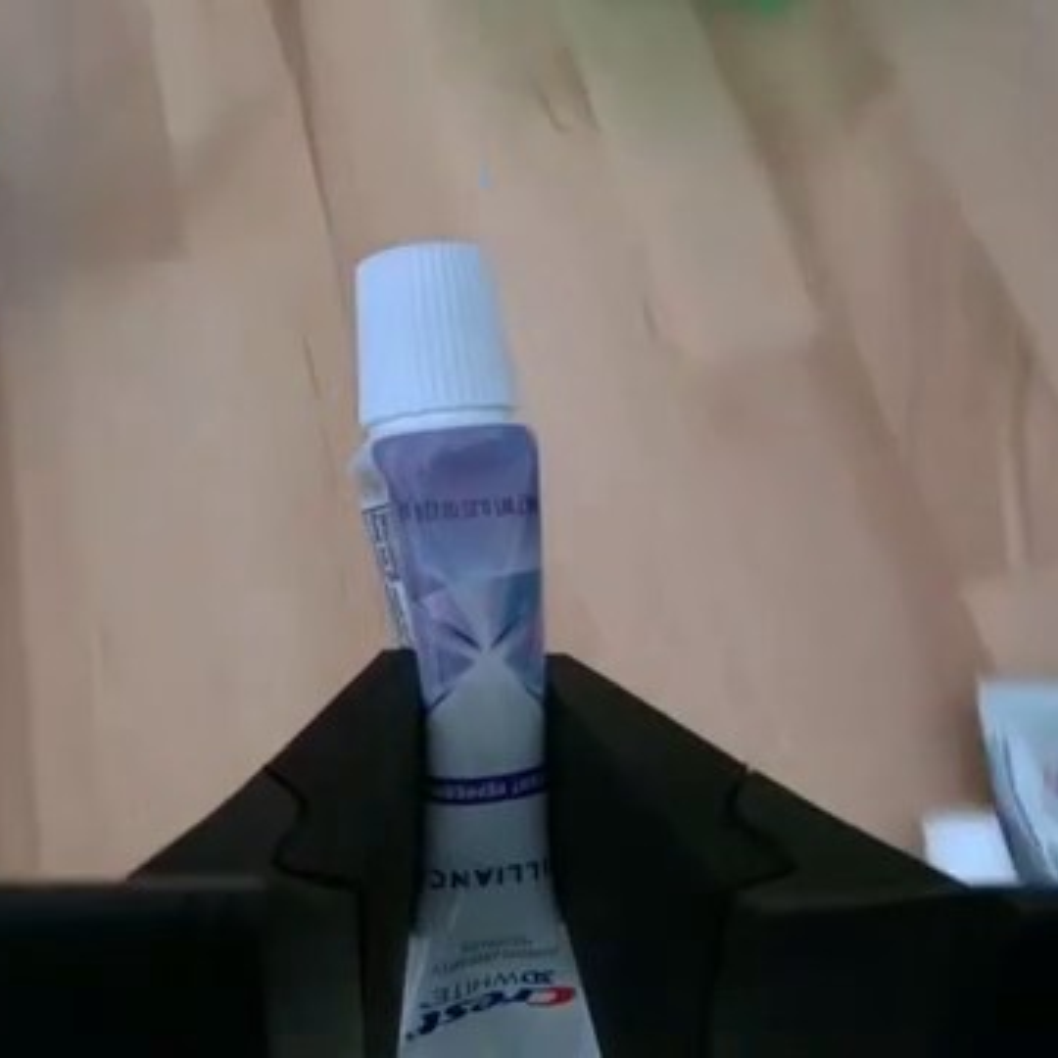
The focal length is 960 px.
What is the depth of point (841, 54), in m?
0.30
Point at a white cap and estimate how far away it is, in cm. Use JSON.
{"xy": [433, 348], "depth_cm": 9.4}
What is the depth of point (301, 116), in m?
0.32
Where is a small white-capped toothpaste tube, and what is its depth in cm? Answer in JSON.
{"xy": [448, 471], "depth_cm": 9.0}
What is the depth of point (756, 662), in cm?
24.4
